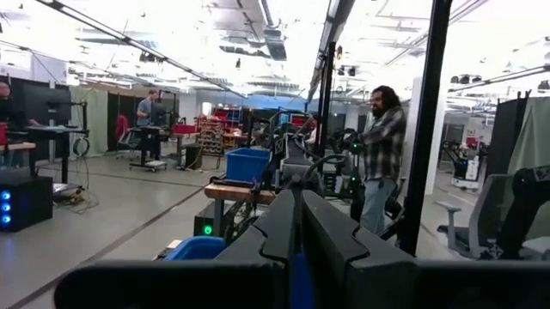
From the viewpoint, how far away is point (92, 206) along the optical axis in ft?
12.18

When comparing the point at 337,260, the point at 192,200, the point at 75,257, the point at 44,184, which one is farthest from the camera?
the point at 192,200

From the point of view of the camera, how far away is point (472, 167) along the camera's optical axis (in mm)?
5064

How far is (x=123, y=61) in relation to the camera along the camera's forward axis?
553.9cm

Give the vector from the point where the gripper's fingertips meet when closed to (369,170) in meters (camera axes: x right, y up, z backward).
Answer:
(0.734, -0.090, -2.135)

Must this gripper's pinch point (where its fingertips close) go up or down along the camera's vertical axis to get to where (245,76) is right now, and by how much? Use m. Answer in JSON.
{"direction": "up", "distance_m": 1.675}

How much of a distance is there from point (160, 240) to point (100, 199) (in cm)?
166.6

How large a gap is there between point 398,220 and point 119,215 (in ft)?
12.05

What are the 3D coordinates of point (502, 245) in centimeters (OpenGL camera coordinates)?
(63.6, -24.9, -77.7)

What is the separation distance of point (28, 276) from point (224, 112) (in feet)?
14.01

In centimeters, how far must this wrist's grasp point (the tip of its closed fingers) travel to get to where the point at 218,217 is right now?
195.3

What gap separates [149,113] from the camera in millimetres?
5828

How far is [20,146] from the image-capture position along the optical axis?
300.8cm

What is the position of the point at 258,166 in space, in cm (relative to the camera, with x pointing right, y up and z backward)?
(-13.8, -6.9, -207.6)

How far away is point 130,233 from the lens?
308.6 centimetres

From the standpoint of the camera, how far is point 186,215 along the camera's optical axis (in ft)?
12.13

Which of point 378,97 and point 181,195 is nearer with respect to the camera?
point 378,97

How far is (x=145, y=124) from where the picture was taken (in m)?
5.86

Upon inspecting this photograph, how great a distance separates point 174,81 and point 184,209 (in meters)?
3.21

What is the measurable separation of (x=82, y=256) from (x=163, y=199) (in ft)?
5.68

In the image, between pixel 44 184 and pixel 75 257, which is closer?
pixel 75 257

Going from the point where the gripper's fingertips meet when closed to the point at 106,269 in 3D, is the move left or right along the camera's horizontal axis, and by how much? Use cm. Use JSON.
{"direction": "left", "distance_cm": 3.1}

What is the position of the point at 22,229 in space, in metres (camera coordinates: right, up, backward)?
(-2.705, -0.776, -2.934)

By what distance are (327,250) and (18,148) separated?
159.44 inches

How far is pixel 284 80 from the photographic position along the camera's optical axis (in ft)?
18.77

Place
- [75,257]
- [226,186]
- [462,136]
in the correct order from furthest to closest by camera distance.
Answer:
[462,136] → [75,257] → [226,186]

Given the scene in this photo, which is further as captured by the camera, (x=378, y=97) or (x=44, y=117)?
(x=44, y=117)
